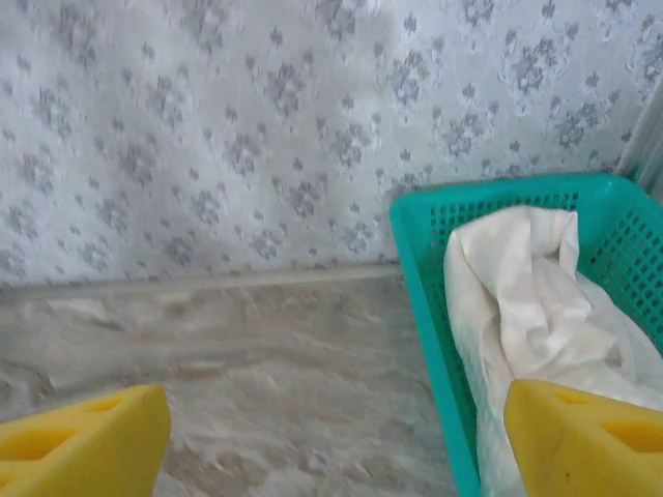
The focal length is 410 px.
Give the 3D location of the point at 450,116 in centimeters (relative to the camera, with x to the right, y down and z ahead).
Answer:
(11.7, -13.2, 40.1)

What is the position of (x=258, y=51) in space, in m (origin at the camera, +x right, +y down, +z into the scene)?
(-0.066, -0.175, 0.357)

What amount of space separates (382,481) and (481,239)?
241 mm

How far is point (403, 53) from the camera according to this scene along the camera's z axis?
14.13 inches

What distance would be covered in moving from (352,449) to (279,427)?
0.072 metres

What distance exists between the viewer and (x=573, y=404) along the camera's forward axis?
3.04 inches

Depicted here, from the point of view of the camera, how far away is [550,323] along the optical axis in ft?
1.061

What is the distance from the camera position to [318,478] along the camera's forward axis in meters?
0.343

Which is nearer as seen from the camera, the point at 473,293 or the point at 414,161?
the point at 473,293

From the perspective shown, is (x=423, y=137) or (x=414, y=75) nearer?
(x=414, y=75)

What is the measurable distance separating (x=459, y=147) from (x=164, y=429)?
40.2cm

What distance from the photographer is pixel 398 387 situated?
1.296 ft

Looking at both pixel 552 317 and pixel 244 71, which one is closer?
pixel 552 317

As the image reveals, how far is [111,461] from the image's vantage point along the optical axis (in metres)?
0.072

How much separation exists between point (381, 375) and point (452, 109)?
0.897 feet

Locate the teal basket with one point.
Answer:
(414, 237)

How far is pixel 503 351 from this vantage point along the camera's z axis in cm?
34.2

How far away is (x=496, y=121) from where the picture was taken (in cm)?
40.5
